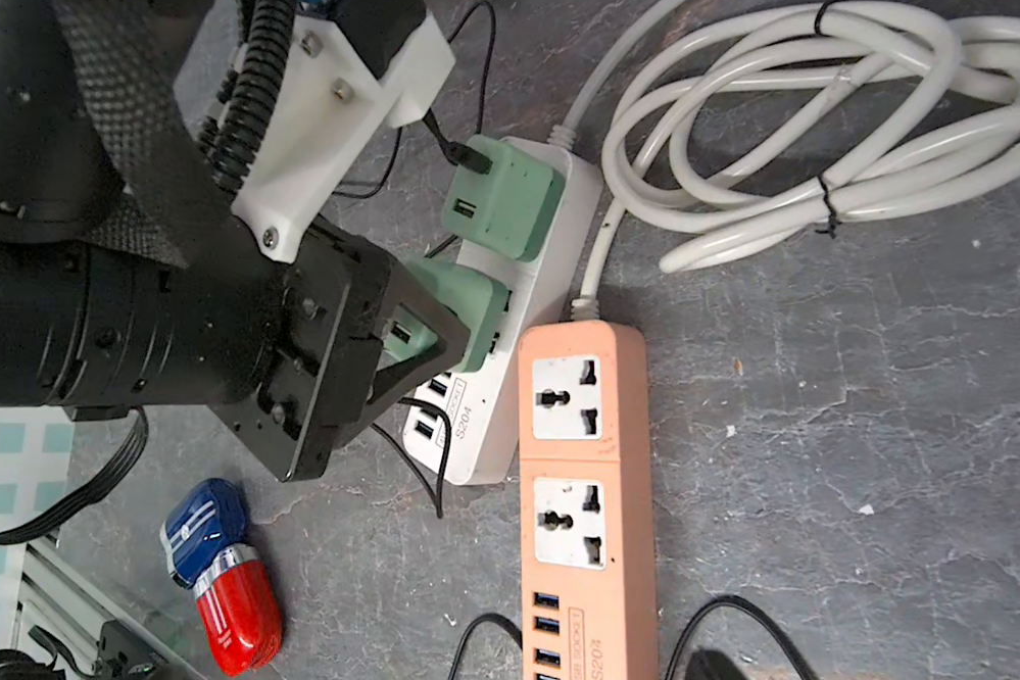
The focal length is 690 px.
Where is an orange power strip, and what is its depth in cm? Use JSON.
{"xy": [581, 363], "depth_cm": 29.8}
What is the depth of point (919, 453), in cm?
24.1
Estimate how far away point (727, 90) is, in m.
0.290
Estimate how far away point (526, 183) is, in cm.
28.9
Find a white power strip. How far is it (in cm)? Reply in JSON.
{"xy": [479, 397], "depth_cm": 33.0}
